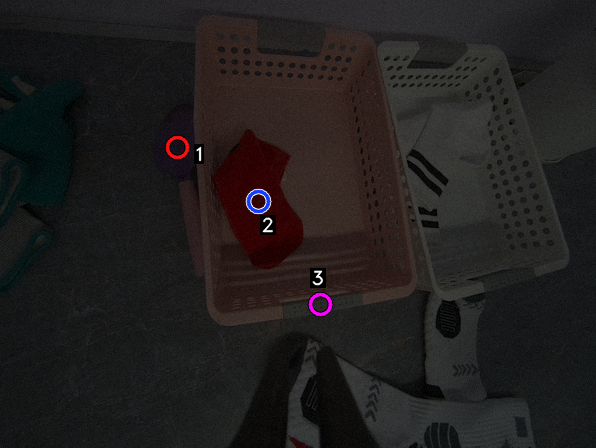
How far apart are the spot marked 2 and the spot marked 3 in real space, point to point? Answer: Best guess: 0.130 m.
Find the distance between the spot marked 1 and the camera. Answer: Roughly 0.294 m from the viewpoint.
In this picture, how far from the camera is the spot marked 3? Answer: It's about 0.240 m away.
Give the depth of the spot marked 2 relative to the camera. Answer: Roughly 0.294 m.
